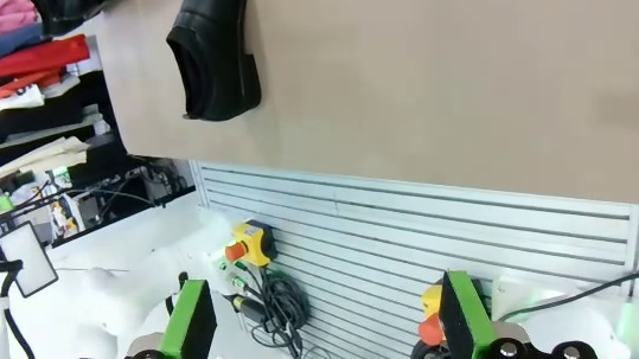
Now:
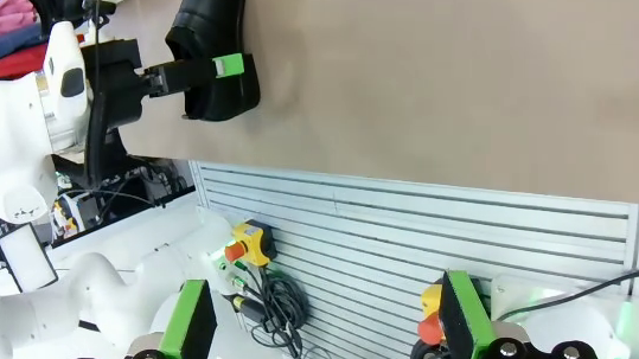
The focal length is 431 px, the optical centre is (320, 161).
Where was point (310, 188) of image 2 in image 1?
[310, 189]
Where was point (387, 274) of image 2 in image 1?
[386, 274]
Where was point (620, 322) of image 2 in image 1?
[621, 323]
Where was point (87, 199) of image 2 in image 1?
[87, 199]
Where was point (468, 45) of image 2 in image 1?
[470, 46]
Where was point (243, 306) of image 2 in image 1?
[243, 306]
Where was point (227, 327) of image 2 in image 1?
[227, 327]
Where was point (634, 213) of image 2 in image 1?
[636, 214]
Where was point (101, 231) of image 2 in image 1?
[101, 231]
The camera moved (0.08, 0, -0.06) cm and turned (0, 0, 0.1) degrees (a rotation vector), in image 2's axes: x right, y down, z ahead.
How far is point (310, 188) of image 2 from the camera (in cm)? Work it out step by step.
Same point in image 1: (310, 189)
Lens distortion: small
With the camera's turn undone = (310, 189) rotated by (0, 0, -0.1) degrees = (310, 189)
Shift in y = 189 - 188 = 1 px, too small to triangulate
Depth ≈ 78.2 cm
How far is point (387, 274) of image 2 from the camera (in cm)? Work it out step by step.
Same point in image 1: (386, 274)
Lens distortion: small
With the camera's turn undone = (386, 274) rotated by (0, 0, -0.1) degrees = (386, 274)
Shift in x = 386 - 387 = -1 px, too small to triangulate
Depth ≈ 71.3 cm
